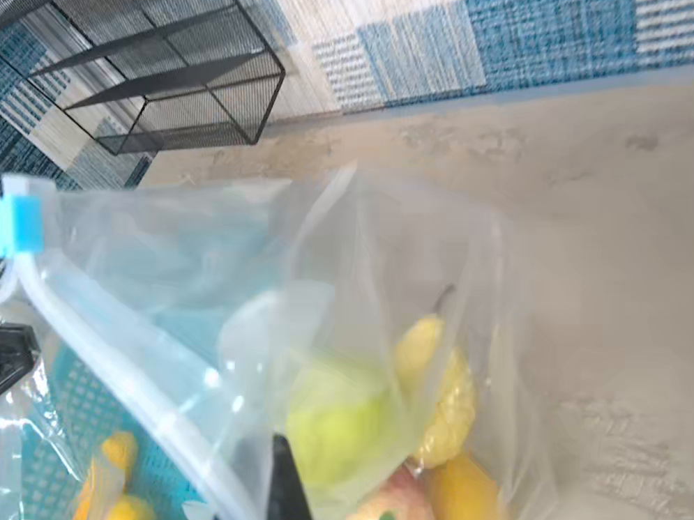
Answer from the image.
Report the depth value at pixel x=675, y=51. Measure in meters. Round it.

0.50 meters

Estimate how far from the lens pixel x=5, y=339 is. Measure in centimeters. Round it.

17 centimeters

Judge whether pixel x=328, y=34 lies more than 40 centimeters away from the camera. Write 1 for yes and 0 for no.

1

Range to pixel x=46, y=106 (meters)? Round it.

0.71 meters

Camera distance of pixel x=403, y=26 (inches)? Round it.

22 inches

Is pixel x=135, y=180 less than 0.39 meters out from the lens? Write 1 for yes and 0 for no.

0

